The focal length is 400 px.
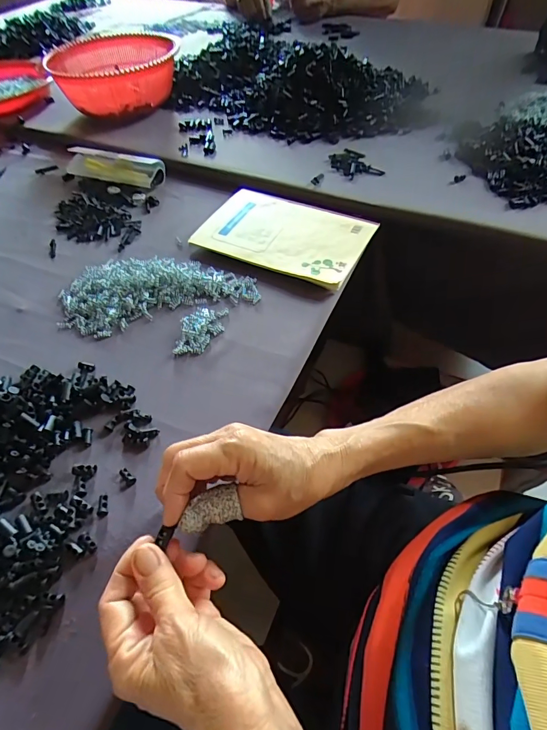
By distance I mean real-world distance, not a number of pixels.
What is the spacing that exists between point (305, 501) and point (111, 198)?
552 millimetres

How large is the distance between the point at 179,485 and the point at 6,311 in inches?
14.39

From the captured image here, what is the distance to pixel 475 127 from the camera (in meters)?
0.66

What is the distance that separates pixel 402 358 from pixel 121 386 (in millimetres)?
627

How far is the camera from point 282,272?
0.48m

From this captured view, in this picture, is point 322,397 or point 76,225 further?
point 322,397

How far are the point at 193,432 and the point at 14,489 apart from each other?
0.15 metres

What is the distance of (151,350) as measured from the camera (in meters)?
0.42

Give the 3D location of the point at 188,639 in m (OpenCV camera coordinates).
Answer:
(-0.045, 0.143, 0.211)

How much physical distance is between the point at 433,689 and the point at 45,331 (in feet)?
1.53

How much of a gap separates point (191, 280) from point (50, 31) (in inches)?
43.85

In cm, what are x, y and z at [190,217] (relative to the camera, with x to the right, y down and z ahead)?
(-12.5, -22.1, 60.5)

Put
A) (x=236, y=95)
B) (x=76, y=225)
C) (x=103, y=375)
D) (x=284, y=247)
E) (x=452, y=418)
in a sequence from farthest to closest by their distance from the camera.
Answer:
(x=236, y=95) > (x=76, y=225) > (x=284, y=247) > (x=103, y=375) > (x=452, y=418)

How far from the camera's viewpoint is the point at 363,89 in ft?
2.33

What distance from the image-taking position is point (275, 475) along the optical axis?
25.6 centimetres

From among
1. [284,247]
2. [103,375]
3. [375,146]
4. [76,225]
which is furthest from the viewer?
[375,146]

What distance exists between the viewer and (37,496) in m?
0.33

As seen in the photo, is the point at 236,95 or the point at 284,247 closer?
the point at 284,247

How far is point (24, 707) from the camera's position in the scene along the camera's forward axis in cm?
25.1

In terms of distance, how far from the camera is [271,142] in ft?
2.23

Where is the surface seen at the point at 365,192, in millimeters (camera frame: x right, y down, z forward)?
(126, -237, 555)

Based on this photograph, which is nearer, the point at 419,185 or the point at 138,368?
the point at 138,368

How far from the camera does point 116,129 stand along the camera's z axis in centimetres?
72.7
